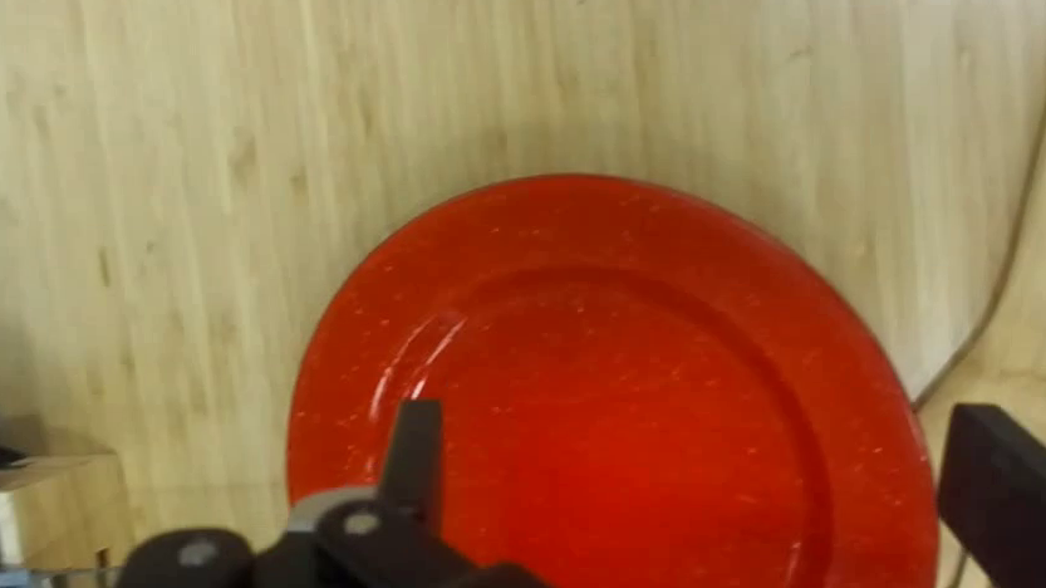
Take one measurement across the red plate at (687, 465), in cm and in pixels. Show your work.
Actual size ~ 24.2 cm
Opposite edges: (343, 287), (936, 529)
Apparent size = sqrt((936 - 343)**2 + (529 - 287)**2) = 640 px
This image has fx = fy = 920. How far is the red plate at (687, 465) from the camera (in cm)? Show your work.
Distance from the camera = focal length * actual size / apparent size = 920 * 24.2 / 640 = 34.8 cm
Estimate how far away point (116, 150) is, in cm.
43.7
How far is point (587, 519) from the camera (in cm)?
37.7
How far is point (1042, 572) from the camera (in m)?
0.13
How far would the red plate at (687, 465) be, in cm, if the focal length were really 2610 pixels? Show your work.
Distance from the camera = focal length * actual size / apparent size = 2610 * 24.2 / 640 = 98.7 cm
